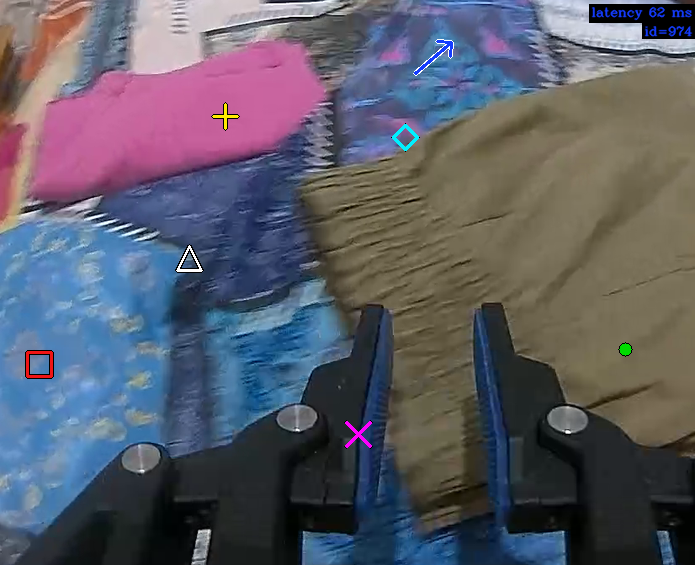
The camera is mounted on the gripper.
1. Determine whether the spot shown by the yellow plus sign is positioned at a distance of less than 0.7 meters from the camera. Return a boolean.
true
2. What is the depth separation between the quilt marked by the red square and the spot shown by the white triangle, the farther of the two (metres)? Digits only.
0.056
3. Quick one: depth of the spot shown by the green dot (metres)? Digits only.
0.169
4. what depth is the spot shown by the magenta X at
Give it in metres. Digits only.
0.082
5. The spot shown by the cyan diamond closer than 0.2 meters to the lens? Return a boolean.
false
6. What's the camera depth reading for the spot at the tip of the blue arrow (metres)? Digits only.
0.384
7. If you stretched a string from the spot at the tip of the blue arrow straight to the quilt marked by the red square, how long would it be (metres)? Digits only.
0.381
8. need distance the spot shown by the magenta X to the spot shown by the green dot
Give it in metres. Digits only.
0.132
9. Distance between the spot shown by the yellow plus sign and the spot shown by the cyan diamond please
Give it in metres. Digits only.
0.151
